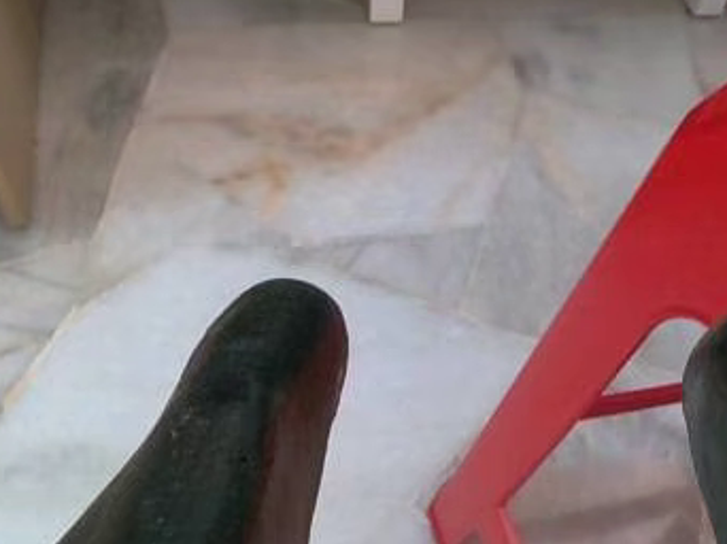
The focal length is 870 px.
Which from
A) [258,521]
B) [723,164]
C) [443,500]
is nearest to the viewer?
[258,521]

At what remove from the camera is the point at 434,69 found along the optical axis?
3.109 ft

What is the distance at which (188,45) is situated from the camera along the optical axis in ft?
3.11

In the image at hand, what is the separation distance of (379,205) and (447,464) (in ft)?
0.90

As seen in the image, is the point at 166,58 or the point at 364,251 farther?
the point at 166,58

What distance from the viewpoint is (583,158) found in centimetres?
87.6

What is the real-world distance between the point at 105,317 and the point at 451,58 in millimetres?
476

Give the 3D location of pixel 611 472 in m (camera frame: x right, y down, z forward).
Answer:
(0.195, 0.159, 0.652)

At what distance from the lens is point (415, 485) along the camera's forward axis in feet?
2.11

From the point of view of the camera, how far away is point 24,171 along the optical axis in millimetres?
795

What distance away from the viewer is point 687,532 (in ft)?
2.04

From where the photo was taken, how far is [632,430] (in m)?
0.68

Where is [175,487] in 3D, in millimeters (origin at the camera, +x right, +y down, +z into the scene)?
(-14, 16, 63)

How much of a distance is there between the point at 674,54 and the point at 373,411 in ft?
1.97

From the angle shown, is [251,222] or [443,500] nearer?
[443,500]

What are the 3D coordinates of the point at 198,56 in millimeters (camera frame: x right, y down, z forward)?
(-172, -227, 940)

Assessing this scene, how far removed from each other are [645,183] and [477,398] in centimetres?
40.0

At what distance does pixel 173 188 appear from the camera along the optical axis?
82.5 cm

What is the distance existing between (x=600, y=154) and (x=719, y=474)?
83.1 centimetres

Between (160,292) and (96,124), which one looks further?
(96,124)

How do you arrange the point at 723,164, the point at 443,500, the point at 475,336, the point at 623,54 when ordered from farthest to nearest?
the point at 623,54 → the point at 475,336 → the point at 443,500 → the point at 723,164

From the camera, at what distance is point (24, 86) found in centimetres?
83.6

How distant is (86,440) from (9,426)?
2.34 inches
